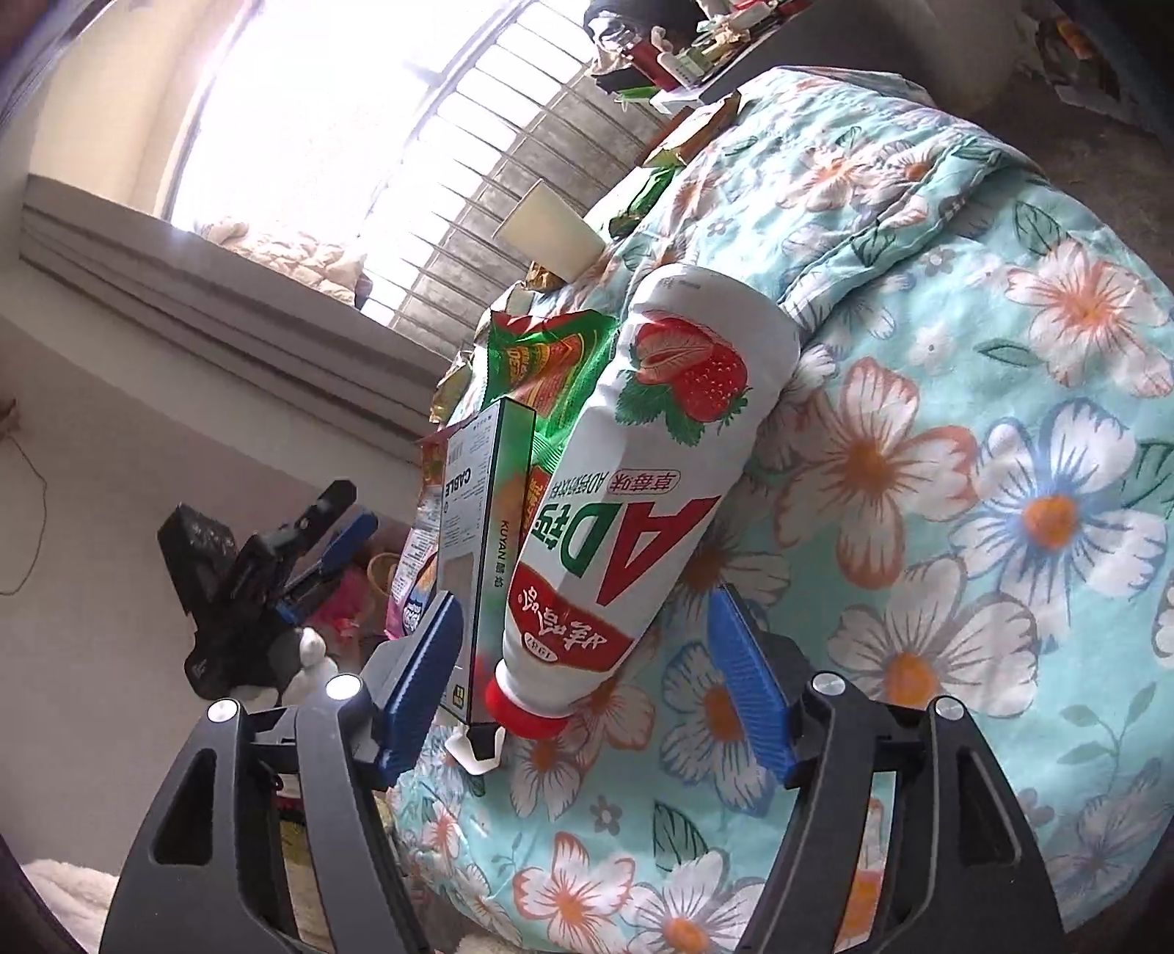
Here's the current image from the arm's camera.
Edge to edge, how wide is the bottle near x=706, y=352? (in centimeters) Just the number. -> 5.5
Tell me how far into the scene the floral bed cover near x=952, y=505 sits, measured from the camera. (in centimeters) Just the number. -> 9.8
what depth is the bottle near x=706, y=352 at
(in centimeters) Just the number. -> 13.0
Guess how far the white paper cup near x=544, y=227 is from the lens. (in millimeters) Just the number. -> 333
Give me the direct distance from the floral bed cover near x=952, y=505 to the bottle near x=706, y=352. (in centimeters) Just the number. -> 8.9
